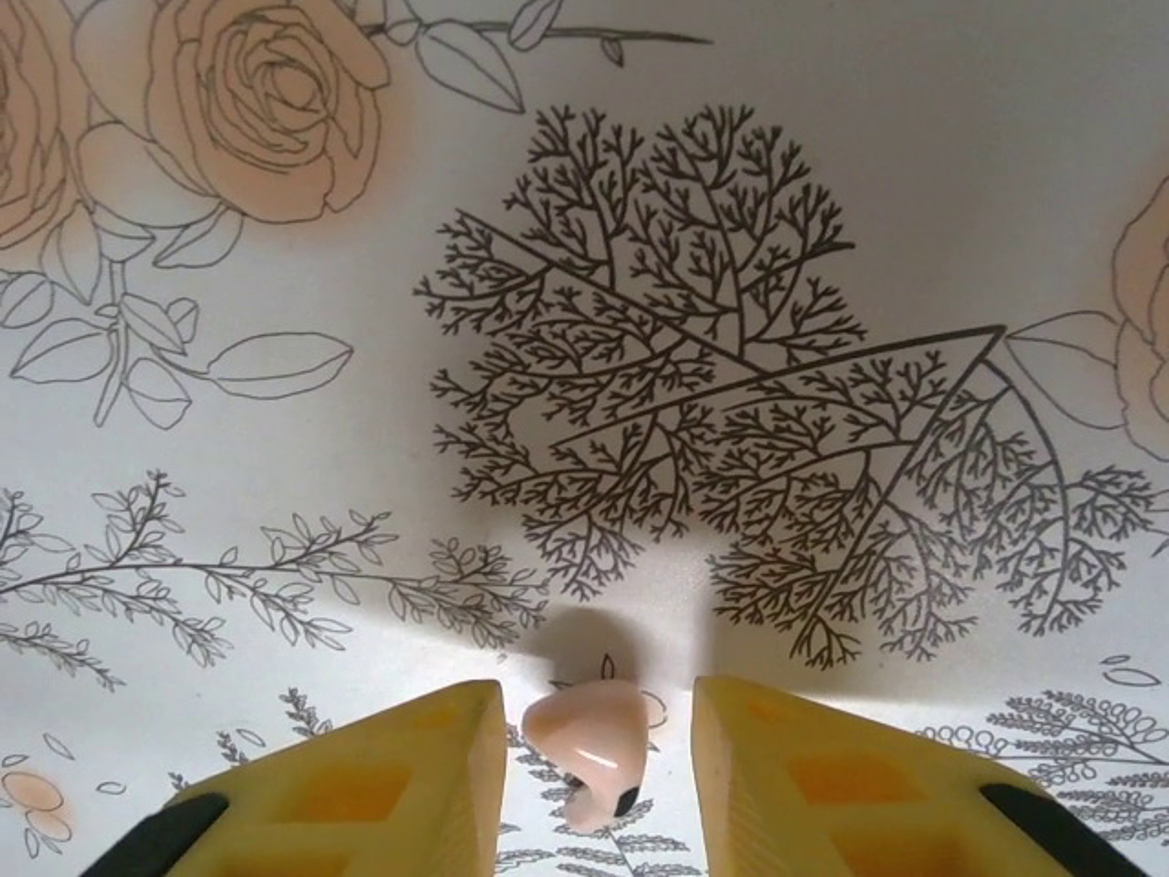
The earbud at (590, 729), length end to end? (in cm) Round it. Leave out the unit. 2
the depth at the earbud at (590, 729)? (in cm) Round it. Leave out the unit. 9
